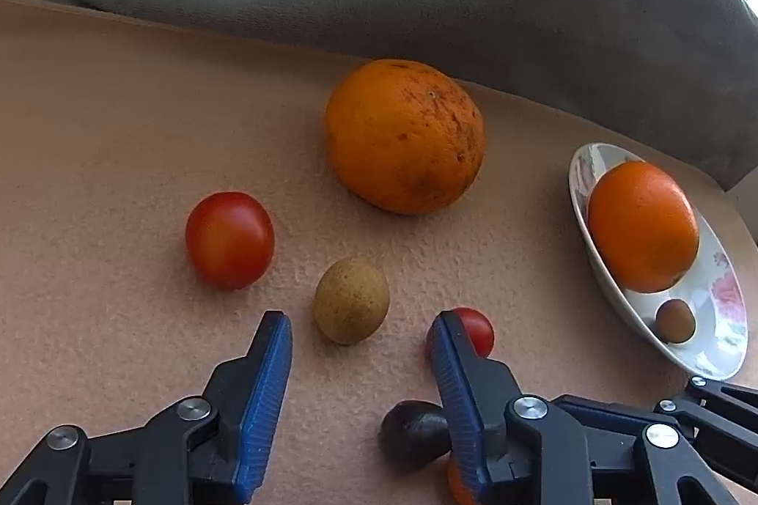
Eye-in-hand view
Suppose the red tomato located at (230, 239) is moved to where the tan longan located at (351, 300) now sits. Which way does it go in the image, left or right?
Right
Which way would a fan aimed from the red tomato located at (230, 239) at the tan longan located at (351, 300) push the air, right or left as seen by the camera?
Right
